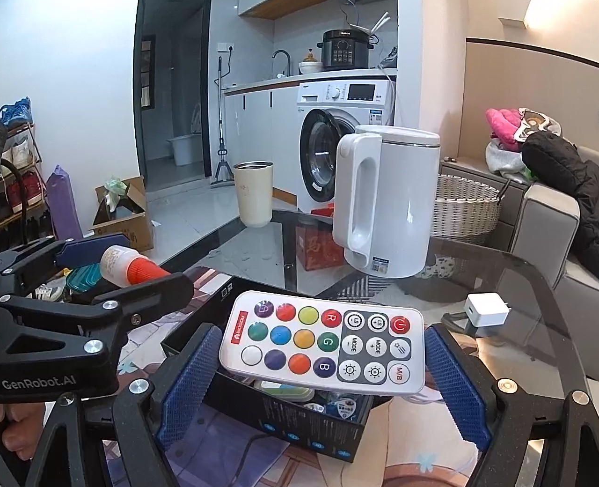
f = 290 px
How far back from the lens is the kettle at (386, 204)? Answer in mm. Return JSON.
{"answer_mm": 390}
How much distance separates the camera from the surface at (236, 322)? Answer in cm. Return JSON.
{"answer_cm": 12.0}
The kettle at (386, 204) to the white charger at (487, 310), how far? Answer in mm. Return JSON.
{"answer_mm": 204}
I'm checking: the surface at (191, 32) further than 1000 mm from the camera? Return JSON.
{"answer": true}
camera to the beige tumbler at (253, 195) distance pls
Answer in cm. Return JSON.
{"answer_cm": 56.8}
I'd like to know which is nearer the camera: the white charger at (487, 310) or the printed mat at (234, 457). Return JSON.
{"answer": "printed mat"}
